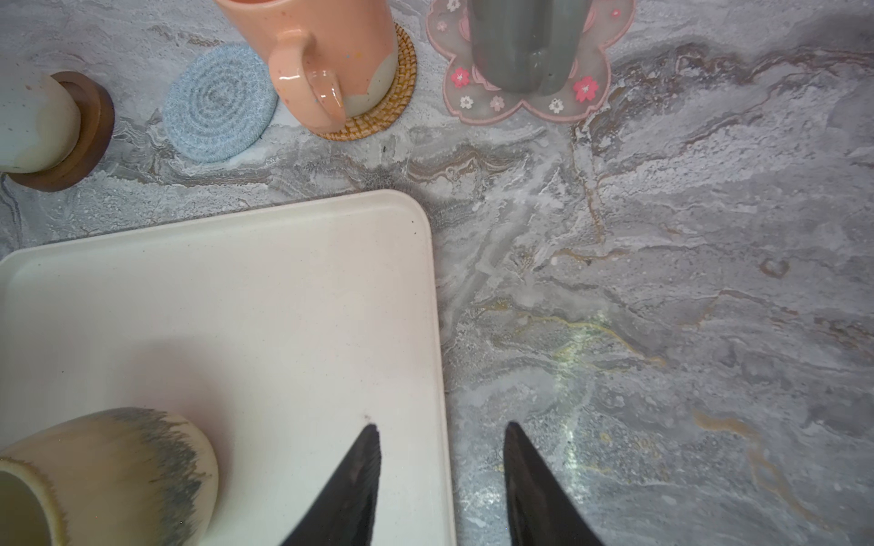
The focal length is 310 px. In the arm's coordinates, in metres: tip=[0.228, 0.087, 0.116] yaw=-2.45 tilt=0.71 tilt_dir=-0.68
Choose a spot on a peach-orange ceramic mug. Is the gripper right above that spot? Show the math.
Peach-orange ceramic mug: pixel (326, 44)
Going straight down, the gripper lands at: (464, 388)
Offset right in the picture ≈ -0.064 m
Offset up in the picture ≈ 0.178 m
Picture right, in the arm's axes = (cos(yaw), sin(yaw)) = (cos(-2.45), sin(-2.45)) = (-0.770, -0.638)
Picture up, in the arm's axes = (-sin(yaw), cos(yaw)) = (0.638, -0.770)
Move = offset right · picture right + offset up · picture up = -0.064 · (-0.770, -0.638) + 0.178 · (0.638, -0.770) = (0.163, -0.096) m
Target = tip + move = (0.228, 0.087) + (0.163, -0.096) = (0.391, -0.009) m
Length of the move = √(0.163² + (-0.096)²) = 0.189 m
Lined up (within 0.02 m)? 0.189 ≥ 0.02, so no
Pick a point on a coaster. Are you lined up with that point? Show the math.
Coaster: pixel (380, 116)
Going straight down, the gripper lands at: (464, 388)
Offset right in the picture ≈ -0.058 m
Offset up in the picture ≈ 0.187 m
Picture right, in the arm's axes = (cos(yaw), sin(yaw)) = (cos(-2.45), sin(-2.45)) = (-0.770, -0.638)
Picture up, in the arm's axes = (-sin(yaw), cos(yaw)) = (0.638, -0.770)
Move = offset right · picture right + offset up · picture up = -0.058 · (-0.770, -0.638) + 0.187 · (0.638, -0.770) = (0.164, -0.107) m
Target = tip + move = (0.228, 0.087) + (0.164, -0.107) = (0.392, -0.020) m
Length of the move = √(0.164² + (-0.107)²) = 0.196 m
Lined up (within 0.02 m)? 0.196 ≥ 0.02, so no
